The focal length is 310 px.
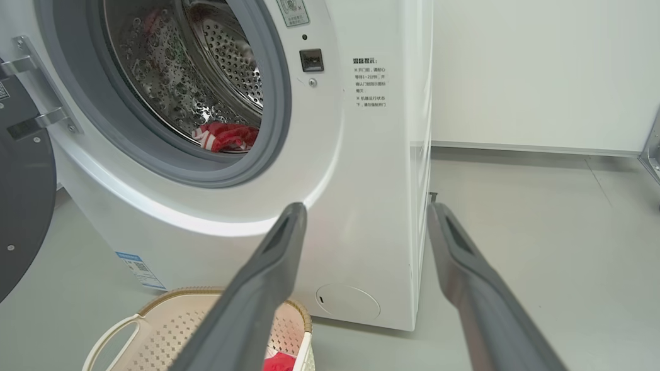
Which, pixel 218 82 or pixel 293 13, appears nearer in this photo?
pixel 293 13

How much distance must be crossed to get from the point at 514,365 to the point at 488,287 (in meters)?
0.018

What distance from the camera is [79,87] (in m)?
0.396

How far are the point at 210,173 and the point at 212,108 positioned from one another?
30.2 centimetres

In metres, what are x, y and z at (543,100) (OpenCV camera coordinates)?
(0.525, -0.209, 0.715)

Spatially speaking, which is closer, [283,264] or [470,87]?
[283,264]

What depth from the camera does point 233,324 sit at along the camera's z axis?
6.3 centimetres

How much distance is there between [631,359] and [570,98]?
0.564 metres

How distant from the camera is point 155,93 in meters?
0.552

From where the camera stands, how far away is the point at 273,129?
34.3 cm

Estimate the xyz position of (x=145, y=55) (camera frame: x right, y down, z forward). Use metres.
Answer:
(-0.319, -0.224, 0.544)

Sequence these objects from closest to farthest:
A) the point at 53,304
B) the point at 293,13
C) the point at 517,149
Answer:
the point at 293,13, the point at 53,304, the point at 517,149

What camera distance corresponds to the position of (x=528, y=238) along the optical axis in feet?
2.074

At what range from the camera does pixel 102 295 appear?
2.231 ft

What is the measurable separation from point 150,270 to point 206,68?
436 millimetres

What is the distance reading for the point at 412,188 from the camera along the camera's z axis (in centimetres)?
33.0

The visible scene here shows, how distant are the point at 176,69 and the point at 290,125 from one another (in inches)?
16.95

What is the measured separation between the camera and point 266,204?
0.422 meters

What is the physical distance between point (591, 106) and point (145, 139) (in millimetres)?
932

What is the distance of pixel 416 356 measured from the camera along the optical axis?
475 mm

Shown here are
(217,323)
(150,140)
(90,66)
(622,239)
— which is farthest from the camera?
(622,239)

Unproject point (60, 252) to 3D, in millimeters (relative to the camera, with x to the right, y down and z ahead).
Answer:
(-701, 174, 824)

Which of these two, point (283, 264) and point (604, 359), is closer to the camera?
point (283, 264)
